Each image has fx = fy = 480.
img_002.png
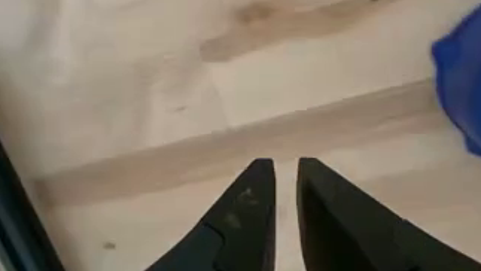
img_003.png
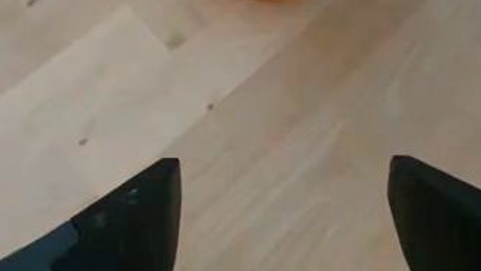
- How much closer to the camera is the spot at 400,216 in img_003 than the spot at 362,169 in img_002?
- 15.1 cm
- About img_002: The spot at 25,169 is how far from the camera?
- approx. 27.2 cm
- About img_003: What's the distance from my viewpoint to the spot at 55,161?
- approx. 29.9 cm
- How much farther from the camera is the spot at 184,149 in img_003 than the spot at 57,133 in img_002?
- 5.5 cm
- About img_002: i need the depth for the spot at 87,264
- approx. 29.6 cm
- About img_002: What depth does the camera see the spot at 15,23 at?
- approx. 23.8 cm
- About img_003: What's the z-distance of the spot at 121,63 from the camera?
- approx. 31.8 cm
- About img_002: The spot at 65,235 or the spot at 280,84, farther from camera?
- the spot at 65,235
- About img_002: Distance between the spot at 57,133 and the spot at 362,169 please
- approx. 16.4 cm
